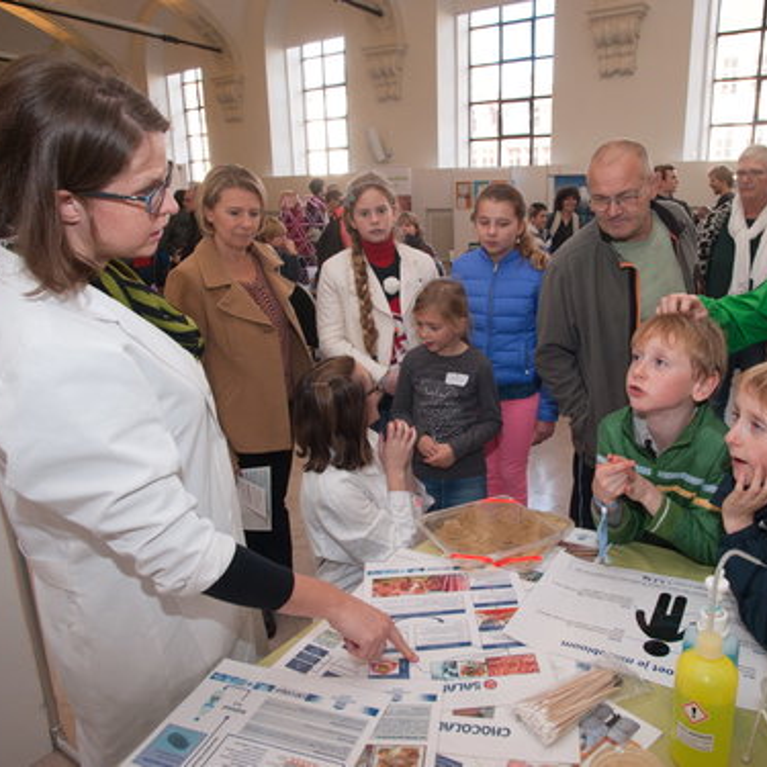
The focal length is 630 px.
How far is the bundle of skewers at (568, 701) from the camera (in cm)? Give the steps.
Endpoints: (530, 733), (610, 668)
Real span ≈ 15.9 cm
Span in the image = √((610 - 530)² + (733 - 668)²) = 103 px
Depth = focal length × real span / span in the image = 630 × 15.9 / 103 = 97.3 cm
